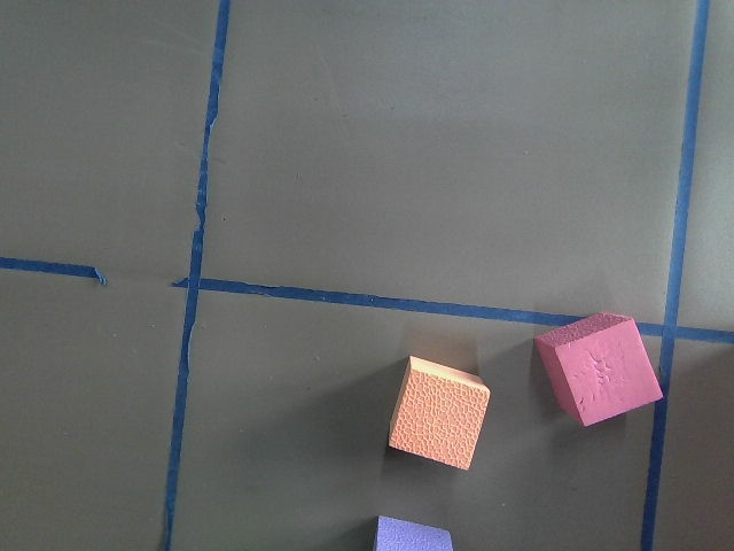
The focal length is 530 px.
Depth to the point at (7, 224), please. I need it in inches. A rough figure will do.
It's roughly 18 inches from the lens.
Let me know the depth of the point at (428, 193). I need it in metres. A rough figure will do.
Maybe 0.45 metres.
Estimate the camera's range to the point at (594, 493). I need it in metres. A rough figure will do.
0.44 metres, roughly.
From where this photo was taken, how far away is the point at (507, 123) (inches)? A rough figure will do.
I'd estimate 17 inches.
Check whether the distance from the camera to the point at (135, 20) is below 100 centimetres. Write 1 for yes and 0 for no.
1
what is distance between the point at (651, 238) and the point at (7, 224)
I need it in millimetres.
Straight line: 554 millimetres.
